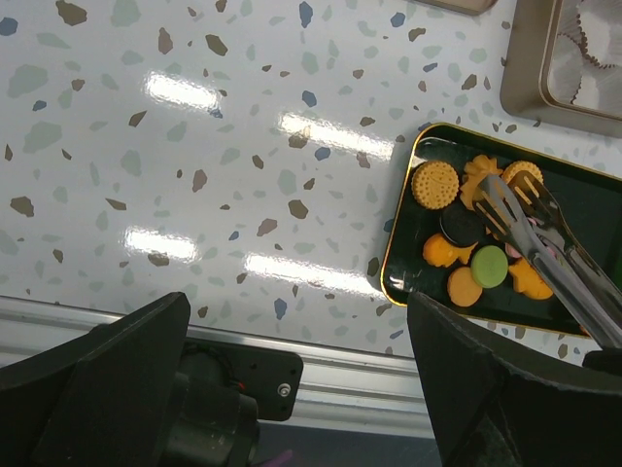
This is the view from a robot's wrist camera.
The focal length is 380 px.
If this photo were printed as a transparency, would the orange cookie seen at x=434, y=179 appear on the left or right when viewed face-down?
Left.
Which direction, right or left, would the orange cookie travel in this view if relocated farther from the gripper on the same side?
Right.
